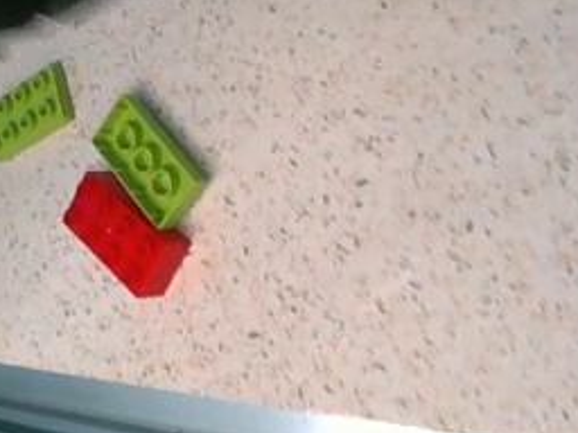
- Would shoving the red lego seen at (136, 251) rightward bring it closer to the middle of the picture?
A: no
B: yes
- B
- If every pixel's y were replaced by height minus y, which side would the green brick seen at (136, 147) land on, right or left?
A: right
B: left
- B
- Compared with the spot now at the image centre, does the red lego seen at (136, 251) slip out of the picture earlier or later when the camera turns right?
A: earlier
B: later
- A
